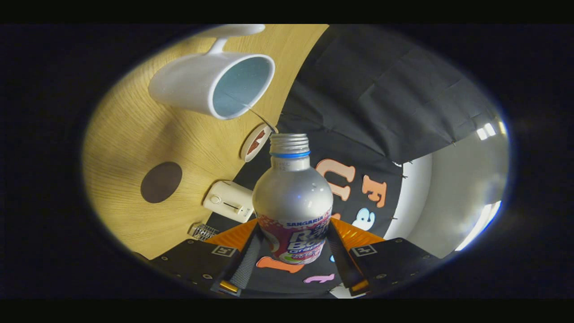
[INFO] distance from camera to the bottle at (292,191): 9.3 cm
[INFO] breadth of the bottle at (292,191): 5.9 cm
